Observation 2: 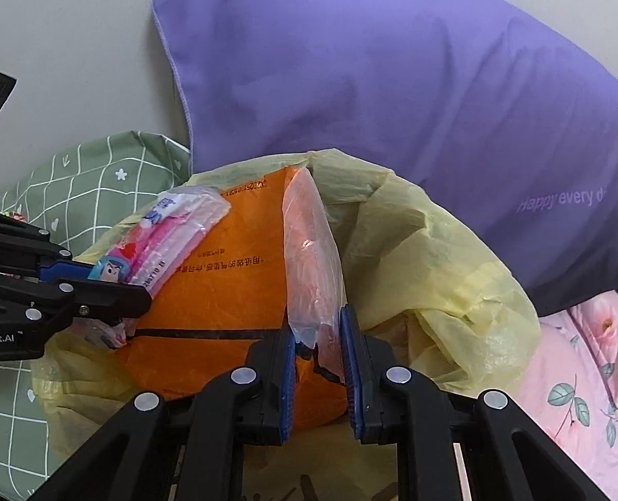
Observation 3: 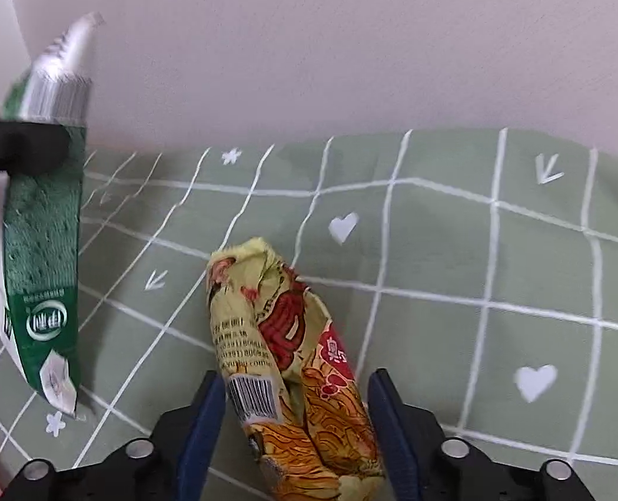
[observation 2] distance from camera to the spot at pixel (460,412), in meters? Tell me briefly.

Depth: 0.068 meters.

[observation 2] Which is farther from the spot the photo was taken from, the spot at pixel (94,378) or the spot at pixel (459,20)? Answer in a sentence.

The spot at pixel (459,20), it's more distant.

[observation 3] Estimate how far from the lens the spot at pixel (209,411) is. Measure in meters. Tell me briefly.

Estimated at 0.090 meters.

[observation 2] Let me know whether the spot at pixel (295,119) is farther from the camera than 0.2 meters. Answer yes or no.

Yes.

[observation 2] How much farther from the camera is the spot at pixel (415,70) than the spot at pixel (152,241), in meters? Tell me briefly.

Around 0.098 meters deeper.

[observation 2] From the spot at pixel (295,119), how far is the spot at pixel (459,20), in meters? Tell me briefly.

roughly 0.204 meters

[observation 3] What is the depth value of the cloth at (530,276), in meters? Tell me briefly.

Looks like 0.120 meters.

